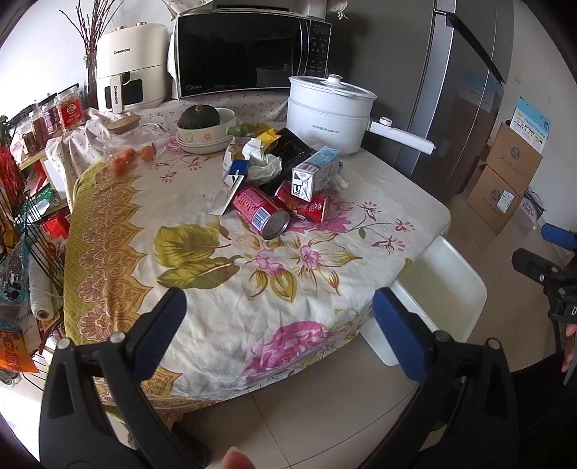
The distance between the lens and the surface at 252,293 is 0.266 metres.
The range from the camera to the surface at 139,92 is 0.461 metres.
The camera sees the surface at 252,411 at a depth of 0.374 metres.
